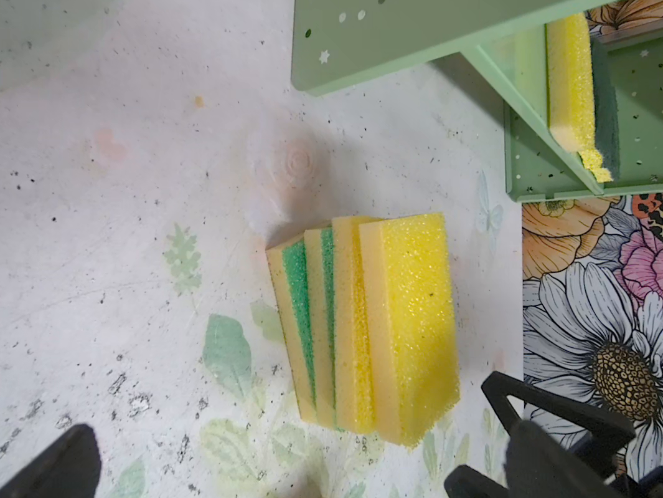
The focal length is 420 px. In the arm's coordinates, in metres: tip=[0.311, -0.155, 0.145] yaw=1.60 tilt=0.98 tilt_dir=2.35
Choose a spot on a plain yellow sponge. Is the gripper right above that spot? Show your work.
Plain yellow sponge: at (351, 339)
Where the gripper would land: (71, 366)
Offset right in the picture ≈ 0.129 m
Offset up in the picture ≈ 0.002 m
Picture right, in the arm's axes = (cos(yaw), sin(yaw)) = (cos(1.60), sin(1.60)) = (-0.029, 1.000)
Picture up, in the arm's axes = (-sin(yaw), cos(yaw)) = (-1.000, -0.029)
Move = offset right * picture right + offset up * picture up = 0.129 * (-0.029, 1.000) + 0.002 * (-1.000, -0.029) = (-0.006, 0.129) m
Target = tip + move = (0.311, -0.155) + (-0.006, 0.129) = (0.305, -0.026) m
Distance to move = sqrt((-0.006)^2 + 0.129^2) = 0.129 m
Lined up (within 0.02 m)? 0.129 >= 0.02, so no
